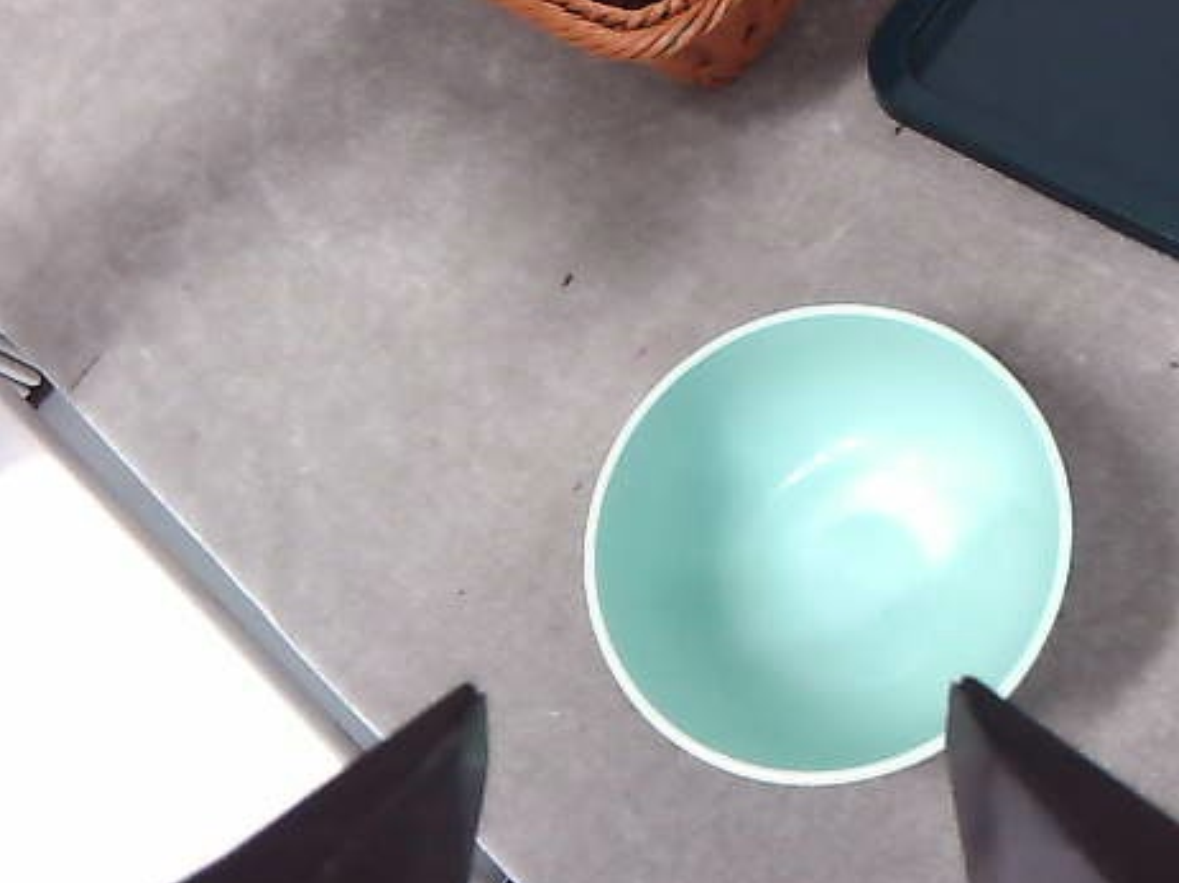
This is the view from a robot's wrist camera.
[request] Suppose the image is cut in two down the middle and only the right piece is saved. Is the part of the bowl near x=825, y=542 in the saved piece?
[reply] yes
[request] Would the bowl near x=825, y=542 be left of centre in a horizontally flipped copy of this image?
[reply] yes
